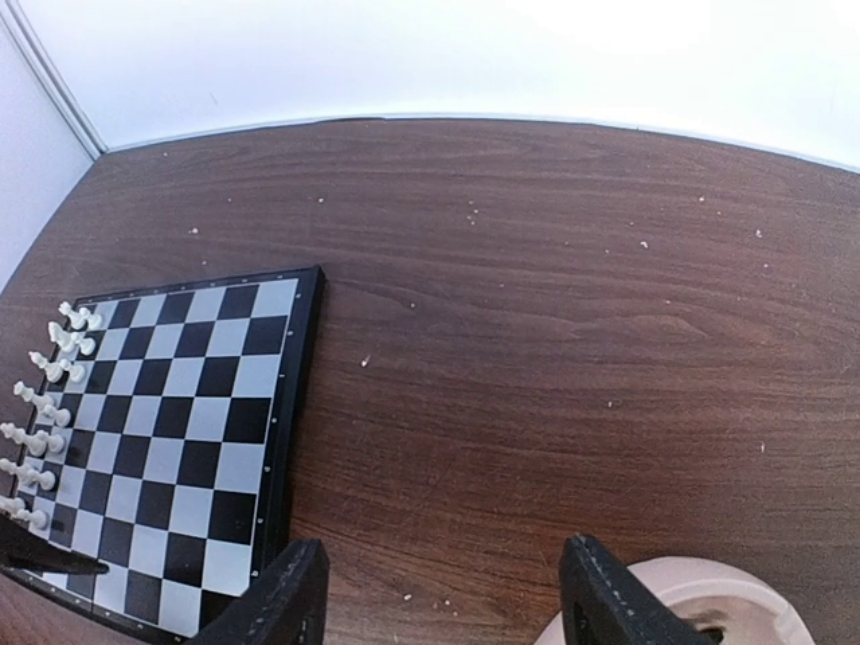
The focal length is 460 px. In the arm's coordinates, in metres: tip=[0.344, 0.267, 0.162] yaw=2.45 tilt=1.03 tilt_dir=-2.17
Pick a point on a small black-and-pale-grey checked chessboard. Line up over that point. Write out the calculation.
Small black-and-pale-grey checked chessboard: at (171, 493)
Where the gripper would land: (488, 582)
Gap right in the image ≈ -0.197 m
Gap up in the image ≈ 0.042 m
Image right, in the arm's axes = (cos(yaw), sin(yaw)) = (cos(2.45), sin(2.45)) = (-0.770, 0.638)
Image up, in the arm's axes = (-sin(yaw), cos(yaw)) = (-0.638, -0.770)
Move = gap right * image right + gap up * image up = -0.197 * (-0.770, 0.638) + 0.042 * (-0.638, -0.770) = (0.125, -0.158) m
New position = tip + move = (0.344, 0.267) + (0.125, -0.158) = (0.469, 0.109) m
Distance to move = sqrt(0.125^2 + (-0.158)^2) = 0.201 m
Lined up before the move (within 0.02 m)? 0.201 >= 0.02, so no
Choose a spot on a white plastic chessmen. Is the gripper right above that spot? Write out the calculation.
White plastic chessmen: at (51, 370)
Where the gripper would land: (488, 582)
Gap right in the image ≈ -0.369 m
Gap up in the image ≈ 0.132 m
Image right, in the arm's axes = (cos(yaw), sin(yaw)) = (cos(2.45), sin(2.45)) = (-0.770, 0.638)
Image up, in the arm's axes = (-sin(yaw), cos(yaw)) = (-0.638, -0.770)
Move = gap right * image right + gap up * image up = -0.369 * (-0.770, 0.638) + 0.132 * (-0.638, -0.770) = (0.200, -0.337) m
New position = tip + move = (0.344, 0.267) + (0.200, -0.337) = (0.544, -0.070) m
Distance to move = sqrt(0.200^2 + (-0.337)^2) = 0.392 m
Lined up (within 0.02 m)? 0.392 >= 0.02, so no
